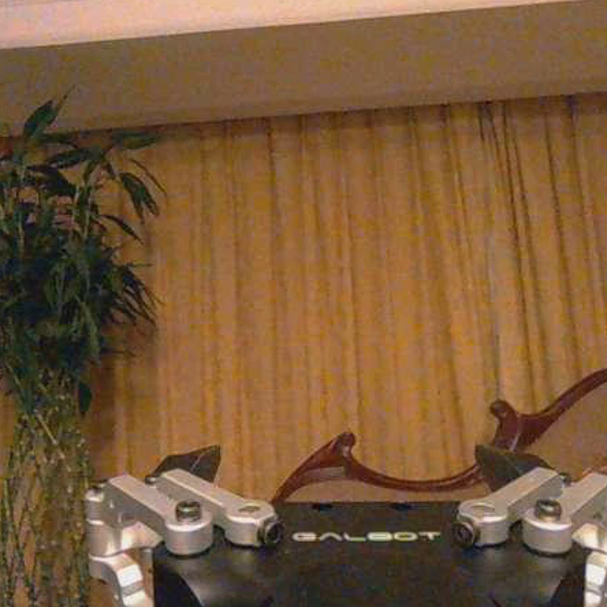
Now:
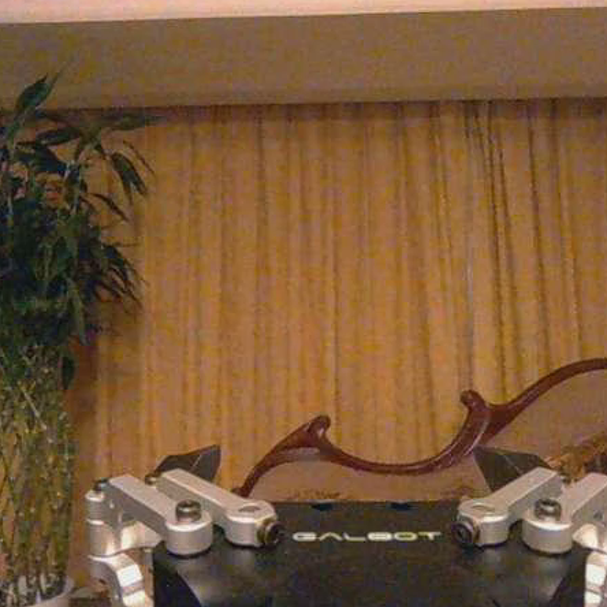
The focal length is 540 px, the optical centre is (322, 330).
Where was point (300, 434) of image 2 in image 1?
[324, 452]
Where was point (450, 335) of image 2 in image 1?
[474, 343]
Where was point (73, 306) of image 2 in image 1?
[87, 330]
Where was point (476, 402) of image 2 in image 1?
[506, 413]
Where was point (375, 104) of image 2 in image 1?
[386, 111]
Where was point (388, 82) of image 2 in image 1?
[399, 88]
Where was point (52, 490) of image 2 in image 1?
[73, 520]
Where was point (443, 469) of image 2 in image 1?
[476, 484]
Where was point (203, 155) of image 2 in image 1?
[213, 171]
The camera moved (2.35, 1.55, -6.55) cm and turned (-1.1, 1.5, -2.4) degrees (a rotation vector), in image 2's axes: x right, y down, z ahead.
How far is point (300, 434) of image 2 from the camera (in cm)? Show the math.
Match in image 1: (324, 452)
Lens distortion: small
Without the rotation = (324, 452) rotated by (1.1, -1.5, 2.4) degrees = (305, 441)
Disparity in y = 441 − 434 = 7 px, too small to triangulate
Depth ≈ 198.2 cm
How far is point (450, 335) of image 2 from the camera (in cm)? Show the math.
Match in image 1: (474, 343)
Lens distortion: small
Without the rotation = (474, 343) rotated by (1.1, -1.5, 2.4) degrees = (458, 339)
Disparity in x = 458 − 450 = 8 px, too small to triangulate
Depth ≈ 251.6 cm
